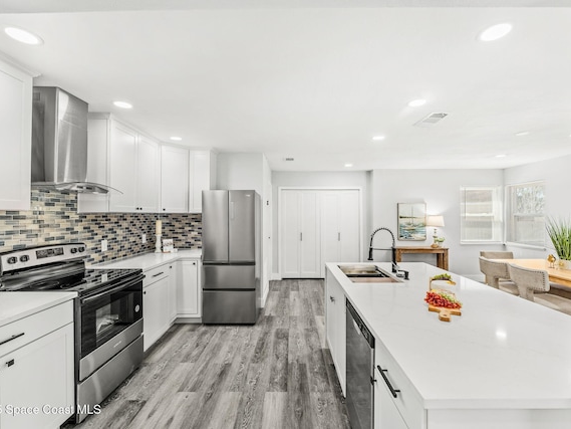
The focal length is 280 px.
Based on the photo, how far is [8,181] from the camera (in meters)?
1.76

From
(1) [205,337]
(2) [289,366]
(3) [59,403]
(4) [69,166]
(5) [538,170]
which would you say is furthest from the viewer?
(5) [538,170]

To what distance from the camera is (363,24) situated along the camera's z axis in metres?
1.44

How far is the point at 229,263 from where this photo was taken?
3736mm

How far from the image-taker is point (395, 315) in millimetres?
1506

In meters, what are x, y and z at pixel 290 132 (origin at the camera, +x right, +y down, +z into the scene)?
(0.06, -0.96, 3.30)

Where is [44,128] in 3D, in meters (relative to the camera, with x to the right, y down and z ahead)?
(-1.81, -0.65, 2.13)

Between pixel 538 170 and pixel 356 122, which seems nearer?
pixel 356 122

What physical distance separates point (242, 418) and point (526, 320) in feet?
6.14

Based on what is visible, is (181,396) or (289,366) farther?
(289,366)

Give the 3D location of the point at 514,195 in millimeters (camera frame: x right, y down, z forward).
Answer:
(4687, -391, 5779)

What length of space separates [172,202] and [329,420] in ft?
10.2

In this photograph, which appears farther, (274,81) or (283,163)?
(283,163)

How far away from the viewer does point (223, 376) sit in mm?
2529

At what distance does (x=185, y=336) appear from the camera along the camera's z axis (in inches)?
134

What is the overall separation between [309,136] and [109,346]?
288 centimetres

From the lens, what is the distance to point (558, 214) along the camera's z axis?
468 cm

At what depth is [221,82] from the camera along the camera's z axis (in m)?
2.06

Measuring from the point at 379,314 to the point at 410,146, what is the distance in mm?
3178

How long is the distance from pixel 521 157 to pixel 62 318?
6.34 meters

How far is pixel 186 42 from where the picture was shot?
159 cm

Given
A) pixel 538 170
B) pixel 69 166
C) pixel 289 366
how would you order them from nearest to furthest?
pixel 69 166, pixel 289 366, pixel 538 170

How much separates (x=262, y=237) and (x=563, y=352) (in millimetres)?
3750
